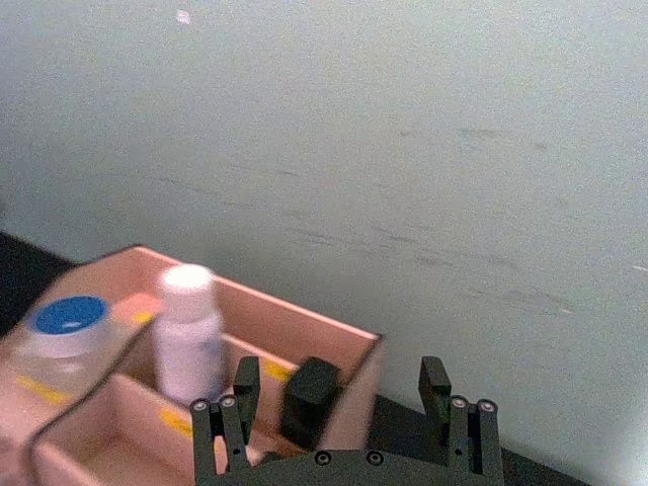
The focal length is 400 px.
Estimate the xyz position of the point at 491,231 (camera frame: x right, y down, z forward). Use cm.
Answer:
(14.6, -1.0, 34.1)

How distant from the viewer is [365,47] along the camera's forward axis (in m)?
0.336

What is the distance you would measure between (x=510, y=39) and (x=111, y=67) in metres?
0.438

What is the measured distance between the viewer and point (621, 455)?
0.354 m

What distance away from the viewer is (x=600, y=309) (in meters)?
0.323

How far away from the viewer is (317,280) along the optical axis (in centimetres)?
44.3

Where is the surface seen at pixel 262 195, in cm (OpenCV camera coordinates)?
(-6.4, -5.2, 43.7)

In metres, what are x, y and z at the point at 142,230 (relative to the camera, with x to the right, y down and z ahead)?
(-0.248, -0.018, 0.551)

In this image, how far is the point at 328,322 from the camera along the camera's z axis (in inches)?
12.73

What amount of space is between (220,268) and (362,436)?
0.269 meters

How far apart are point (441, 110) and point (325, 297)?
22.7 cm

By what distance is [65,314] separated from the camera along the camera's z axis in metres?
0.293

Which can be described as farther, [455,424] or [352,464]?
[455,424]

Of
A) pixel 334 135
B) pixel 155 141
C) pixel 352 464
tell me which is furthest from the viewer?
pixel 155 141

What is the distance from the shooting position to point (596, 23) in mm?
265

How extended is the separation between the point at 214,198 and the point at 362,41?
24.3cm

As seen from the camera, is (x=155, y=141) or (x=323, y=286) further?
(x=155, y=141)

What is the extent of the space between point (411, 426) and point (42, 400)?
324 mm

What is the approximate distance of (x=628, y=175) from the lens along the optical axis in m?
0.285

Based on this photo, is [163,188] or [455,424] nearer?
[455,424]

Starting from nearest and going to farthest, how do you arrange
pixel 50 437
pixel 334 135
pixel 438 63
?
pixel 50 437
pixel 438 63
pixel 334 135

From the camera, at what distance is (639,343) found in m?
0.318

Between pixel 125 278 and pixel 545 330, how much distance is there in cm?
40.8
